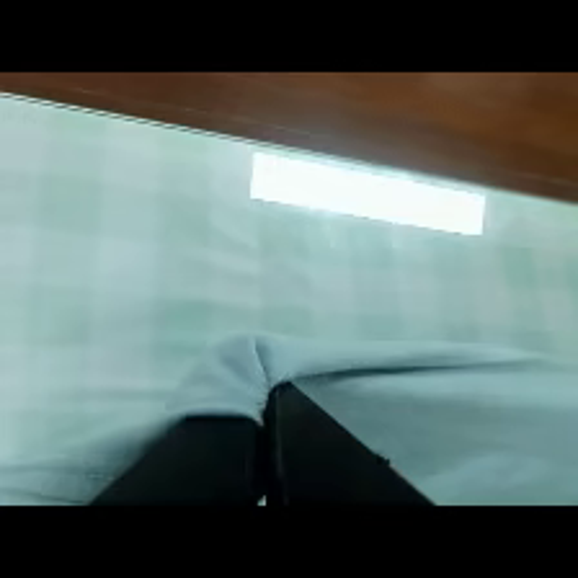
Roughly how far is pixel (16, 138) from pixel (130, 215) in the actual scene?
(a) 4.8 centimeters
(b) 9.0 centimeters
(b) 9.0 centimeters
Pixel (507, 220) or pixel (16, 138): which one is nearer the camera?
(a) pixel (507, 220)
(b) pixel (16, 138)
(b) pixel (16, 138)
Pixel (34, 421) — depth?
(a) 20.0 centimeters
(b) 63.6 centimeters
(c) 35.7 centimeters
(c) 35.7 centimeters
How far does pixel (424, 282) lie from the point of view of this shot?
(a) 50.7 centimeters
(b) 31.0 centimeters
(a) 50.7 centimeters
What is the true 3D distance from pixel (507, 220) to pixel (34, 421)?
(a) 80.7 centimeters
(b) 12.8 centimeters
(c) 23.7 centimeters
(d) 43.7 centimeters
(d) 43.7 centimeters
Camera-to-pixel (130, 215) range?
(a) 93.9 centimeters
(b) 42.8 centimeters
(b) 42.8 centimeters
